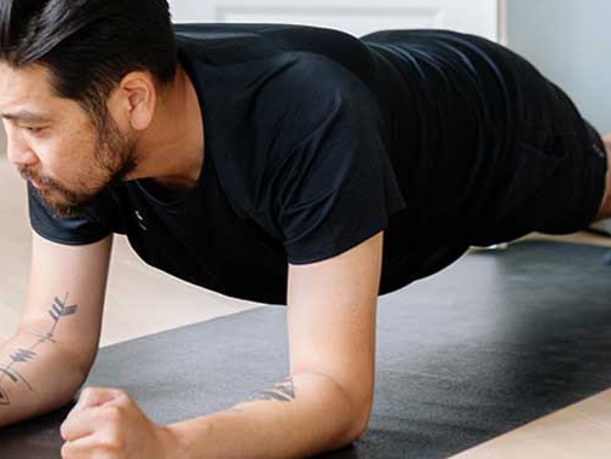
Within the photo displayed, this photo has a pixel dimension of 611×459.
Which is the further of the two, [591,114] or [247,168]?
[591,114]

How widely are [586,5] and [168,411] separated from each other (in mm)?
2368

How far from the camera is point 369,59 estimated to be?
197cm

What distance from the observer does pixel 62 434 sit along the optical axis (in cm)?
171

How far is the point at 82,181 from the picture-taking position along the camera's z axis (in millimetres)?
1704

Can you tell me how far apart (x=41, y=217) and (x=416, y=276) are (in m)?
0.56

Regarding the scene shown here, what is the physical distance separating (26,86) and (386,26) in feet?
7.56

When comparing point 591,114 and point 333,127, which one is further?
point 591,114

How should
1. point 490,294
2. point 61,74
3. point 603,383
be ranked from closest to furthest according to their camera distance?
point 61,74 < point 603,383 < point 490,294

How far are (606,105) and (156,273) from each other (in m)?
1.47

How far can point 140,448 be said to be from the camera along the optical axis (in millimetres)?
1638

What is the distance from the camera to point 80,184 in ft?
5.60

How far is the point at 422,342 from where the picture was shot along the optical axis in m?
2.55

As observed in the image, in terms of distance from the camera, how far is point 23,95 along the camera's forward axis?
1.63 meters

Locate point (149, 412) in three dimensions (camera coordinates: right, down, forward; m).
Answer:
(-0.19, 0.22, 2.09)

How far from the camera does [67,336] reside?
2029 millimetres

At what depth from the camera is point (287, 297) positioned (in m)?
1.94

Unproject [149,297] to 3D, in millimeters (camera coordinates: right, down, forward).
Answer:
(-273, 118, 2978)

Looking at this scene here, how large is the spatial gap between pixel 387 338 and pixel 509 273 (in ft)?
2.39

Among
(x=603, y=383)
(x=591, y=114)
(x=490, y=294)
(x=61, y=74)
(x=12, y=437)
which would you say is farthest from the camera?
(x=591, y=114)

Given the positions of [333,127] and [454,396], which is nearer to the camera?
[333,127]

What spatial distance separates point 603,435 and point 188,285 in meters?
1.25

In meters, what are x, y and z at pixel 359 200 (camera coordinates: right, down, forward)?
(0.06, -0.03, 1.74)
